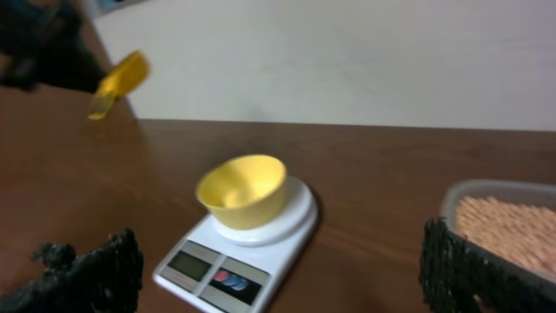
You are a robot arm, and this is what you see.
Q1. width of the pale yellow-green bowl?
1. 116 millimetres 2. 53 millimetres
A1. 1. 116 millimetres

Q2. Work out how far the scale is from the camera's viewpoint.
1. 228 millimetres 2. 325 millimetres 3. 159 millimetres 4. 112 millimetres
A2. 2. 325 millimetres

